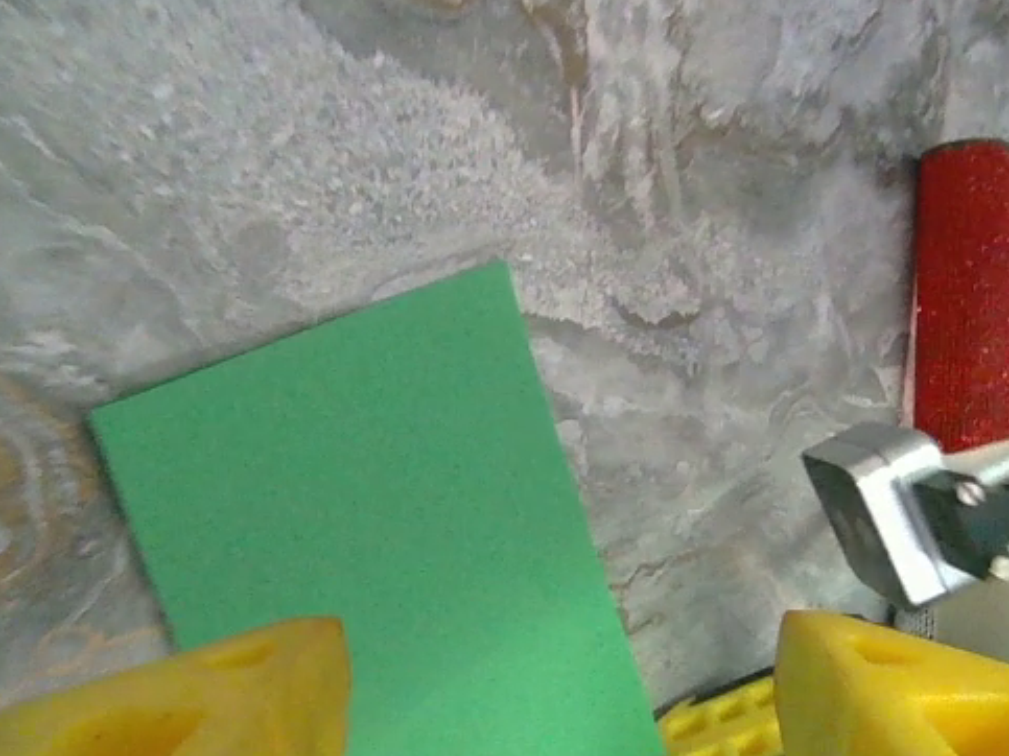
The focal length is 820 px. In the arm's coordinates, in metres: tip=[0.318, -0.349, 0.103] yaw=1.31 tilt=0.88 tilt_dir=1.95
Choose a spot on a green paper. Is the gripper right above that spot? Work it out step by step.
Green paper: at (362, 470)
Going straight down, the gripper lands at: (240, 545)
Offset right in the picture: about 0.026 m
Offset up in the picture: about 0.013 m
Picture right, in the arm's axes = (cos(yaw), sin(yaw)) = (cos(1.31), sin(1.31)) = (0.258, 0.966)
Picture up, in the arm's axes = (-sin(yaw), cos(yaw)) = (-0.966, 0.258)
Move = offset right * picture right + offset up * picture up = 0.026 * (0.258, 0.966) + 0.013 * (-0.966, 0.258) = (-0.006, 0.028) m
Target = tip + move = (0.318, -0.349) + (-0.006, 0.028) = (0.312, -0.321) m
Length of the move = sqrt((-0.006)^2 + 0.028^2) = 0.029 m
Lined up (within 0.02 m)? 0.029 >= 0.02, so no
